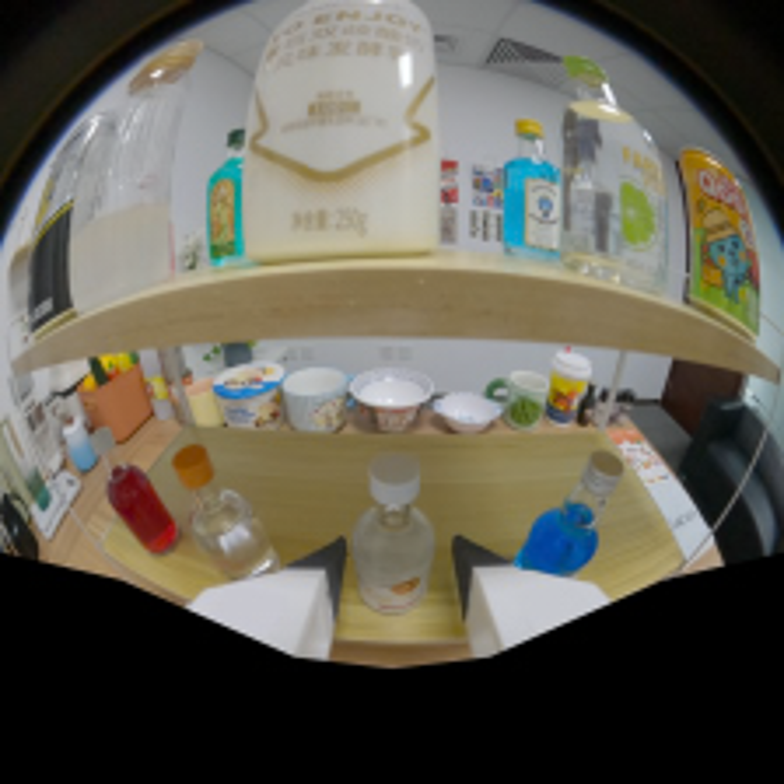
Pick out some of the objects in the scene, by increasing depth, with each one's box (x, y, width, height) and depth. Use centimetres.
clear glass bottle: [354, 452, 80, 160], 11.3 cm
clear glass bottle: [514, 452, 109, 126], 11.4 cm
clear glass bottle: [172, 444, 108, 137], 11.7 cm
blue liquid bottle: [504, 119, 56, 143], 12.3 cm
clear glass bottle: [206, 130, 39, 136], 13.1 cm
white patterned cup: [284, 368, 66, 66], 49.4 cm
white yogurt bottle: [546, 346, 46, 81], 50.7 cm
green and white mug: [483, 371, 67, 59], 53.0 cm
white bowl: [350, 368, 84, 62], 57.7 cm
white bowl: [434, 392, 70, 42], 59.1 cm

